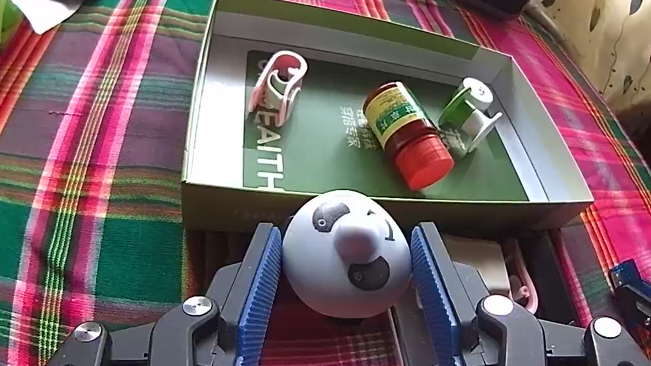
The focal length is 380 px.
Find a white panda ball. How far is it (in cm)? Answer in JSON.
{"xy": [345, 262], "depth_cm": 10.6}
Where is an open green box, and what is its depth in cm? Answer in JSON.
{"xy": [322, 143], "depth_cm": 21.1}
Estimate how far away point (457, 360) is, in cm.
6.6
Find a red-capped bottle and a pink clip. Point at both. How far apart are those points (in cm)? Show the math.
Red-capped bottle: pixel (403, 130), depth ≈ 19.7 cm
Pink clip: pixel (277, 80), depth ≈ 21.1 cm
Difference in the image plane ≈ 7.4 cm
Depth difference = 21.1 - 19.7 = 1.4 cm
Total distance = √(difference in the image plane² + depth difference²) = √(7.4² + 1.4²) = 7.5 cm
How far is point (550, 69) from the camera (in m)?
0.424
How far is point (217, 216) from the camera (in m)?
0.145
